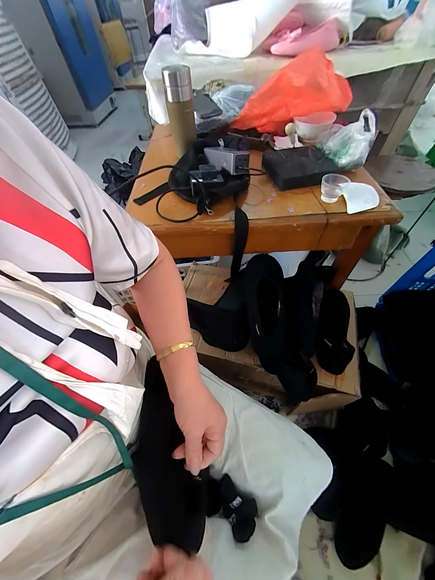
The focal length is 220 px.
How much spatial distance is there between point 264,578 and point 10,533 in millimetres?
318

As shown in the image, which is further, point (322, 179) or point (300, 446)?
point (322, 179)

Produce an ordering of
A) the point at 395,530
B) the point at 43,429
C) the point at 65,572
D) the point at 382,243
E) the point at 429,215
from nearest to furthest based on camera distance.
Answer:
the point at 43,429 → the point at 65,572 → the point at 395,530 → the point at 382,243 → the point at 429,215

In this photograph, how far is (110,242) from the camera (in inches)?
9.51

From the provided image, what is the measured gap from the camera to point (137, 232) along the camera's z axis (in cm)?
29.6

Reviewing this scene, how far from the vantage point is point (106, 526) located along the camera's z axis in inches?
12.09

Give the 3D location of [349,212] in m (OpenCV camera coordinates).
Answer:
(0.290, -0.170, 0.483)

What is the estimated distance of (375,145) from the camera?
3.194ft

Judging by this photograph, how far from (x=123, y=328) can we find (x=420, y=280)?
978 millimetres

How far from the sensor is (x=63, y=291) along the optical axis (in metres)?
0.18

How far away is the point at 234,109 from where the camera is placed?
2.266ft

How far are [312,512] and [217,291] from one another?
68.0cm

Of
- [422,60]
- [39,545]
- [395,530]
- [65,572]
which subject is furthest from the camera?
[422,60]

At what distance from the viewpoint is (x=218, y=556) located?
301 millimetres

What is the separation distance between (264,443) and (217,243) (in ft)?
1.35

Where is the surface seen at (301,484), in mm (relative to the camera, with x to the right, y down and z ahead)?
(128, 297, 335)

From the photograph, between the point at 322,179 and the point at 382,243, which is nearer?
the point at 322,179

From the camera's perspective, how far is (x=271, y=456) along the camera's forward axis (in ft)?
1.12

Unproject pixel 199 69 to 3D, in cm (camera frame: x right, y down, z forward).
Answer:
(-6.2, -77.0, 76.8)

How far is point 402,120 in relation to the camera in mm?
906

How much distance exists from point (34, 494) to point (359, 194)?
0.69 m

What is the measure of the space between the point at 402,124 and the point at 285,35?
0.60m

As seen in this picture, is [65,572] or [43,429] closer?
[43,429]
